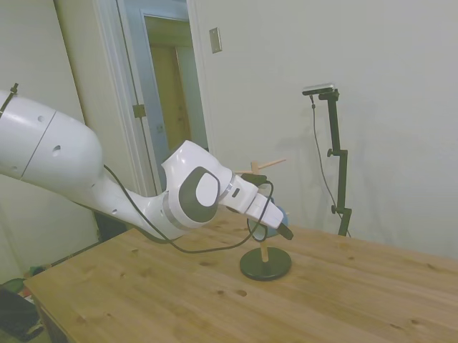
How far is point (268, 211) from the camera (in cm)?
56.9
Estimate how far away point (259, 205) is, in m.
0.566
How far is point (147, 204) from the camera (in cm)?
57.2
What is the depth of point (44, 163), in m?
0.370
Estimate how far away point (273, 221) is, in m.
0.574
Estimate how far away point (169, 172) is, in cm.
54.1
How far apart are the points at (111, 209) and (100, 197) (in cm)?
3.7
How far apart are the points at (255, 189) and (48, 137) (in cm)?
36.1
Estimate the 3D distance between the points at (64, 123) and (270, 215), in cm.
39.2
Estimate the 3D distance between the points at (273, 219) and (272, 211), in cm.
1.6
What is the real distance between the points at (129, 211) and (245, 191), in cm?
22.8
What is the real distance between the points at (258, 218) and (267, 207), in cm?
2.8
